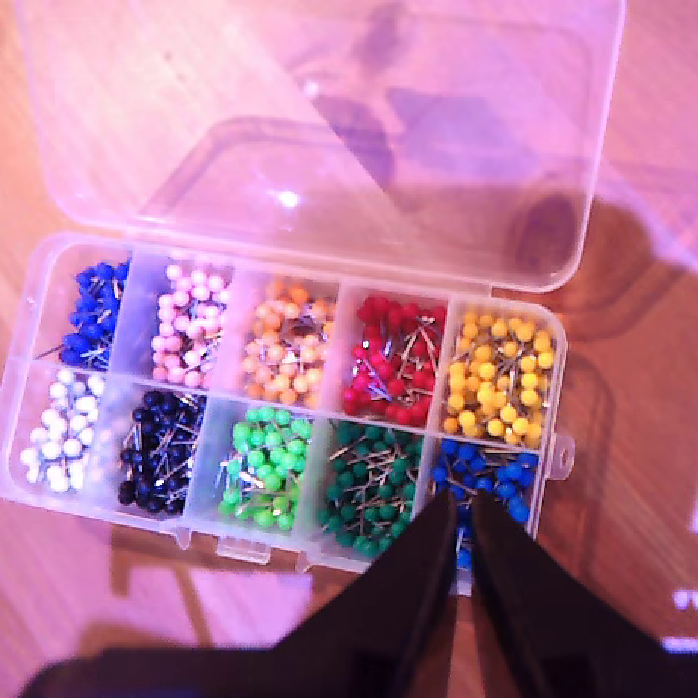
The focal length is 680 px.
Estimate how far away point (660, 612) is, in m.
0.156
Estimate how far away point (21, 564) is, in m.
0.175
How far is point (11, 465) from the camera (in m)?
0.162
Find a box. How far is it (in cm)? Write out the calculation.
Location: (345, 150)
Endpoints: (35, 253), (547, 290)
Span in pixels = √((547 - 35)² + (290 - 253)²) = 513 px
Actual span ≈ 13.4 cm
Distance = focal length · actual span / span in pixels = 680 · 13.4 / 513 = 17.8 cm
